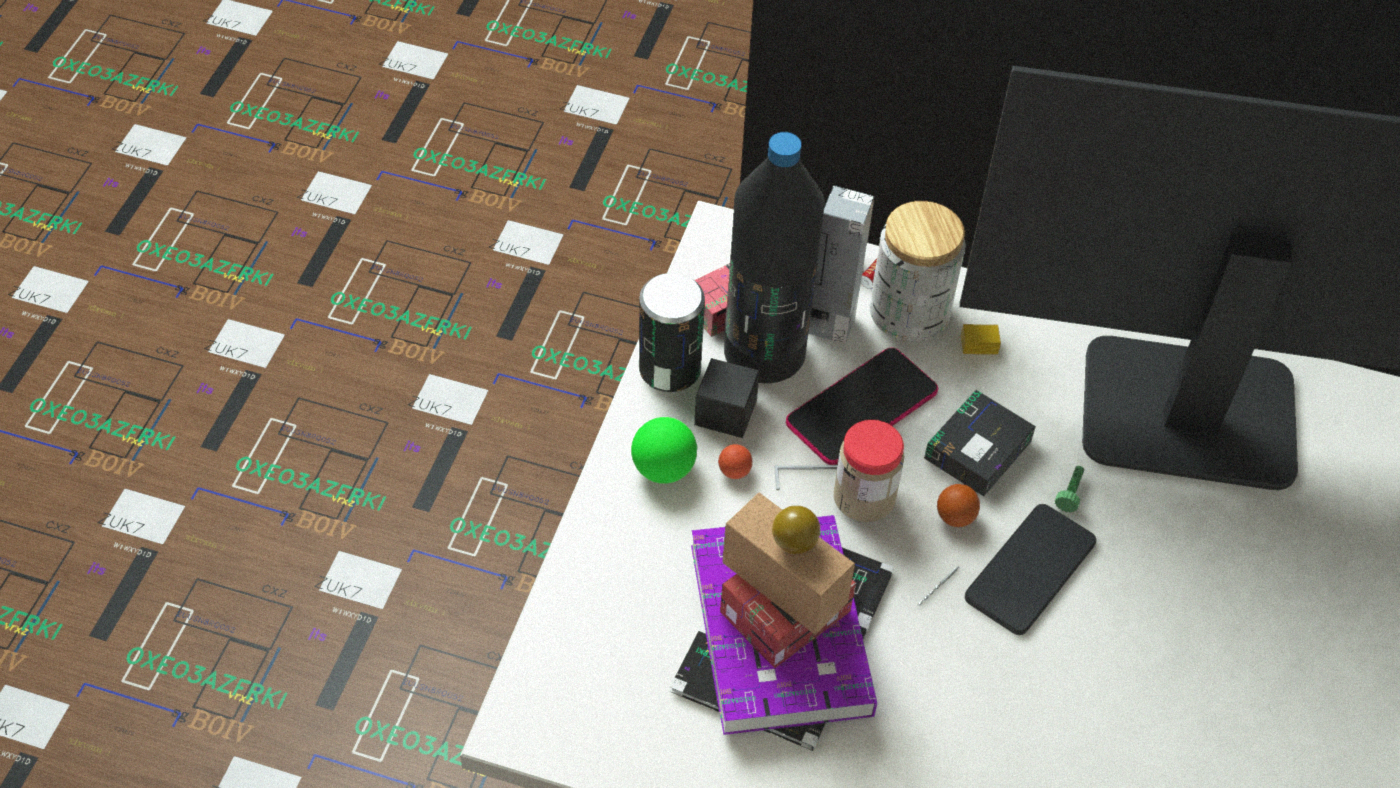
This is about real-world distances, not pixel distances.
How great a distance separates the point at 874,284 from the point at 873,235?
1.496ft

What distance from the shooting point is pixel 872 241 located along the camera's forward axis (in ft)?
7.989

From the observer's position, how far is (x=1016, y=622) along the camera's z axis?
5.859ft

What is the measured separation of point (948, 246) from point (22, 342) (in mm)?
1766

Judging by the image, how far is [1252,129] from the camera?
64.14 inches

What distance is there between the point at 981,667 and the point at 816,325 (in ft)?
1.397

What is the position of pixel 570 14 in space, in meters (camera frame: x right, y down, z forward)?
(-0.247, -0.725, 3.554)

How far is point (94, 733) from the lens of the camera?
2.615m

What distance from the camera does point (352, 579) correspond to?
278.1 centimetres

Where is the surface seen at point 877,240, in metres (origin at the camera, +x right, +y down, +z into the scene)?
(0.232, -0.201, 2.431)

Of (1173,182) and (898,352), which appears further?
(898,352)

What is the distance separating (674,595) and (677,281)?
32.0cm

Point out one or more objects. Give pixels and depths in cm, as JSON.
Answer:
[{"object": "ball", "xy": [958, 505], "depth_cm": 182.8}]

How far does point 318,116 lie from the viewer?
3366mm

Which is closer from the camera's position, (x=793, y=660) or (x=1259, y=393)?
(x=793, y=660)

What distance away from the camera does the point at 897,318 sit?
1971 mm

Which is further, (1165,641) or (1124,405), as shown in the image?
(1124,405)

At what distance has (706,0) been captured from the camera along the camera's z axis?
11.783ft
